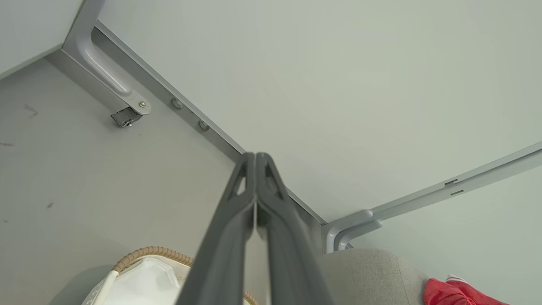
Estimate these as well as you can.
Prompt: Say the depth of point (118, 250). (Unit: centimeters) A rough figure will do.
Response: About 47 cm from the camera.

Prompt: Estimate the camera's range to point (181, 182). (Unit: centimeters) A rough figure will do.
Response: It's 65 cm away.

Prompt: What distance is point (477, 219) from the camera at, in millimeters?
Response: Looks like 892 mm.

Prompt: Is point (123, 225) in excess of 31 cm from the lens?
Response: yes

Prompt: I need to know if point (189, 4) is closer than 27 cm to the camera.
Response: no

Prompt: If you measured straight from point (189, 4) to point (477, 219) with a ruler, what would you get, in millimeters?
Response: 1053 mm

